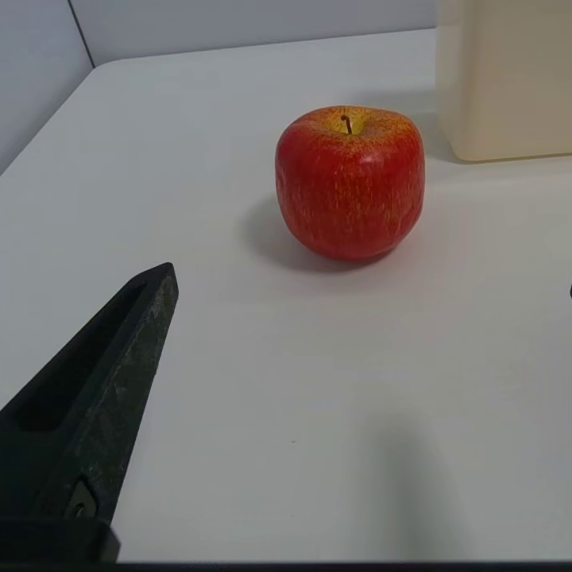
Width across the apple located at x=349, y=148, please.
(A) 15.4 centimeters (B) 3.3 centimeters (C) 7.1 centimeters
C
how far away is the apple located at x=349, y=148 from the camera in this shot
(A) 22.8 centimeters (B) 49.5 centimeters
A
